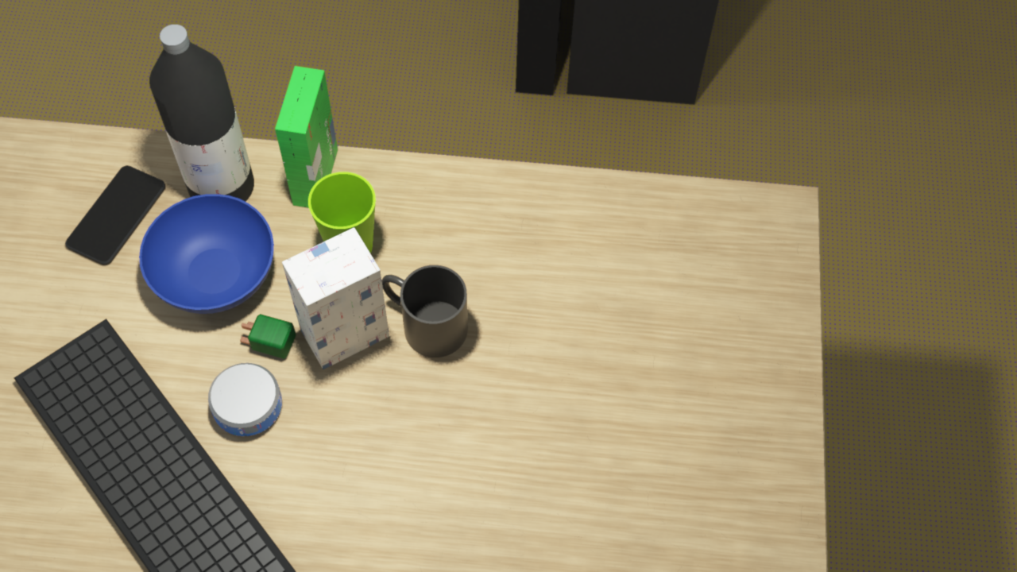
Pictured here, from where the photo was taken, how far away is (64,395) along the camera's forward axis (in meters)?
1.603

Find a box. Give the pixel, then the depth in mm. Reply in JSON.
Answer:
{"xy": [338, 297], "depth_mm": 1515}

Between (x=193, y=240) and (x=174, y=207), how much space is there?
2.07 inches

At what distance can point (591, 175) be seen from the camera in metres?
1.786

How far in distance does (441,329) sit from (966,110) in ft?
5.855

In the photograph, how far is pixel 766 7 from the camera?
305.8 centimetres

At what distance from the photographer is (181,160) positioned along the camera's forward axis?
1655 millimetres

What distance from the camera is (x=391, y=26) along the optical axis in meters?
3.014

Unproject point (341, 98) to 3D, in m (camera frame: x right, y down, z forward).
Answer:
(-0.367, -0.411, 2.916)

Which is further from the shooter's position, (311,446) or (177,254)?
(177,254)

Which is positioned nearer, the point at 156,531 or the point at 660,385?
the point at 156,531

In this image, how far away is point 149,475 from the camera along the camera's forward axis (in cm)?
155.7

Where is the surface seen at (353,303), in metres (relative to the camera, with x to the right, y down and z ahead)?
(-0.181, 0.021, 1.546)

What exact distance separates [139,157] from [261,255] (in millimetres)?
242

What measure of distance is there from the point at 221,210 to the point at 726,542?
75.8cm

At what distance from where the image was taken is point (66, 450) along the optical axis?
1573 mm

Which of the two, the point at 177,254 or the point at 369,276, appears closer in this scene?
the point at 369,276

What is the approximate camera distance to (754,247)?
1.737 metres

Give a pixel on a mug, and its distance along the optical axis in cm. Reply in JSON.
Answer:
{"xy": [431, 303], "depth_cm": 168.5}
